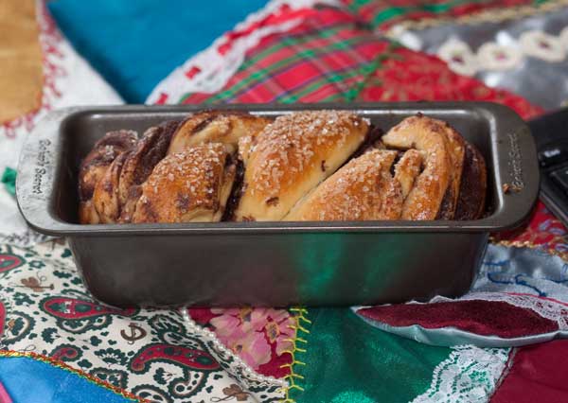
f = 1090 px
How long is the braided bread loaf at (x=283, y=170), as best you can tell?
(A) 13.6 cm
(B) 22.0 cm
(B) 22.0 cm
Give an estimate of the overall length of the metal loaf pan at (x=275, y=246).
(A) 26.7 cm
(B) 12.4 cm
(A) 26.7 cm
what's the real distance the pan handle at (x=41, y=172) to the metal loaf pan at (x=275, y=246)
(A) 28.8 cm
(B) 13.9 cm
(B) 13.9 cm
